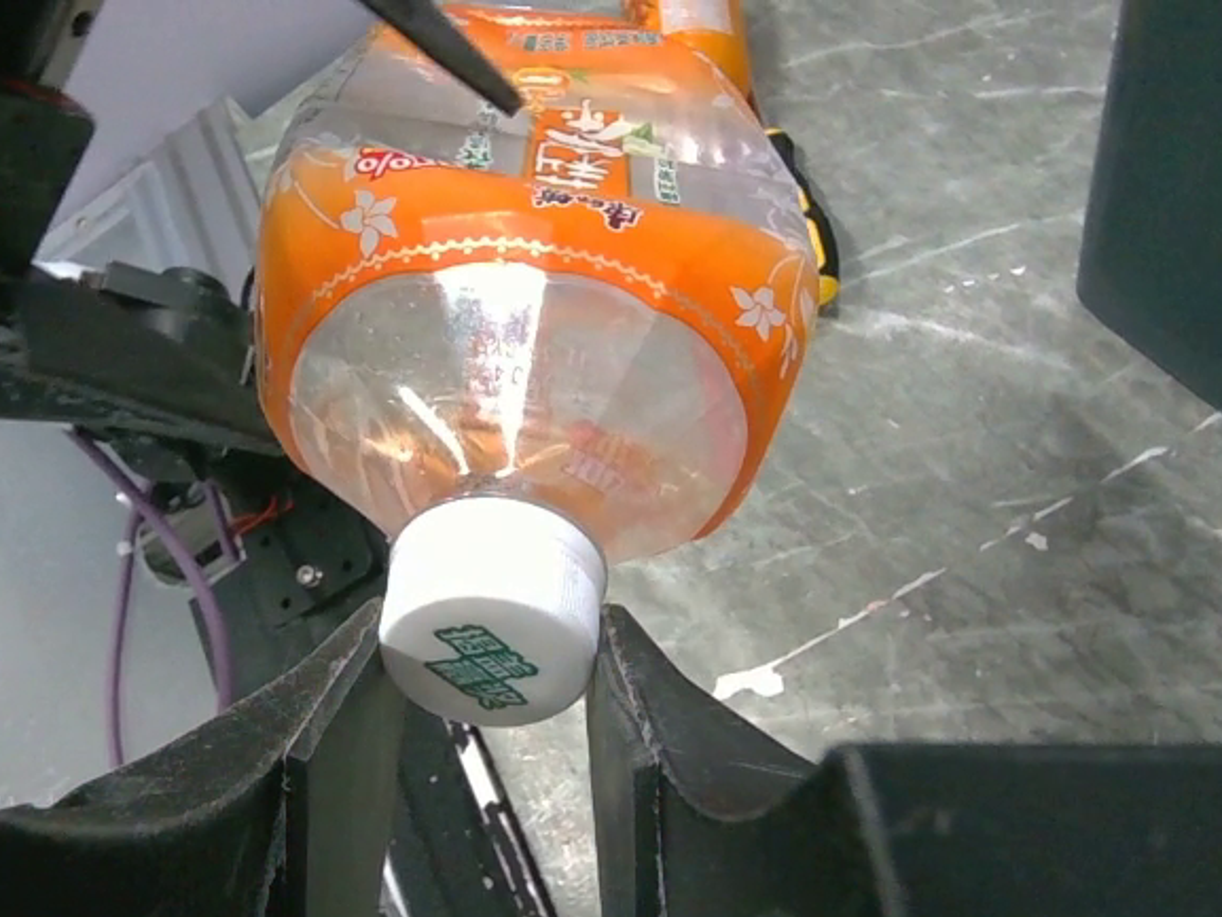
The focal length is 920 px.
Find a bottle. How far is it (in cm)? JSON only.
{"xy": [541, 295], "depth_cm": 13.7}
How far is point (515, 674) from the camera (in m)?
0.124
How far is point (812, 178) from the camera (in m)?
0.469
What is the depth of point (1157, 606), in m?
0.355
